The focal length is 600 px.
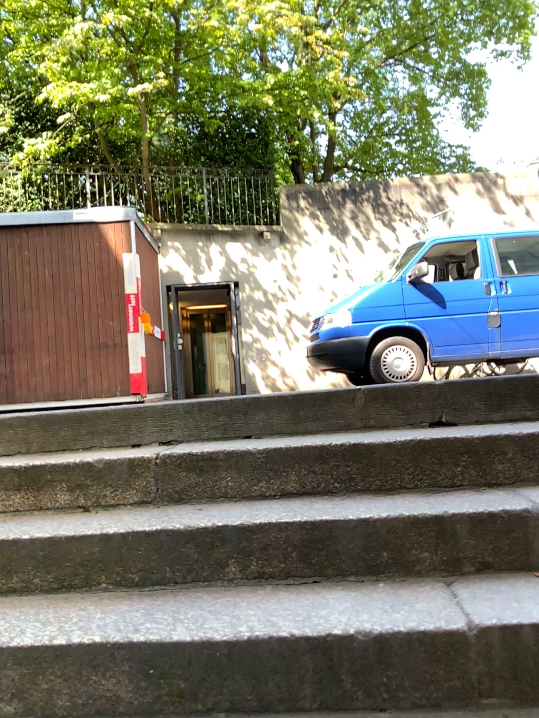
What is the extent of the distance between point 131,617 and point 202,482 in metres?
0.56

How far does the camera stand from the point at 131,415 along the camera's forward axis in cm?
231

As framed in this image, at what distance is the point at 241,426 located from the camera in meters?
2.25

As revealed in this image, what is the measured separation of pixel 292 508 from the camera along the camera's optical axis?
1.72m

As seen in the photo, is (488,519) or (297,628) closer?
(297,628)

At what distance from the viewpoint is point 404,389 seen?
2.21 meters

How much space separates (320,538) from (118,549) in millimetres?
558

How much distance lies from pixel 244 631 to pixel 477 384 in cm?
132

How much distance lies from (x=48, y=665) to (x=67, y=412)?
46.5 inches

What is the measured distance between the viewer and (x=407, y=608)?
1349 millimetres

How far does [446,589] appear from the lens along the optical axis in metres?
1.45

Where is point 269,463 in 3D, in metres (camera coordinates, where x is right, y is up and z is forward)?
(0.00, -0.34, 1.92)

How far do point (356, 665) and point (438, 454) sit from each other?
0.78 meters

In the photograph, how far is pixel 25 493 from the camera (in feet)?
6.46

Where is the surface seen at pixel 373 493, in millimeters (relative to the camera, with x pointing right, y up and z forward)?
(319, -425, 1853)

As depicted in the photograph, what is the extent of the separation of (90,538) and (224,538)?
0.38 m

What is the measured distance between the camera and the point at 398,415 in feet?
7.15

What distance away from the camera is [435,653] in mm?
1249

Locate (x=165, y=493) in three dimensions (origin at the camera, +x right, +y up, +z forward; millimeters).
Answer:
(-340, -444, 1935)
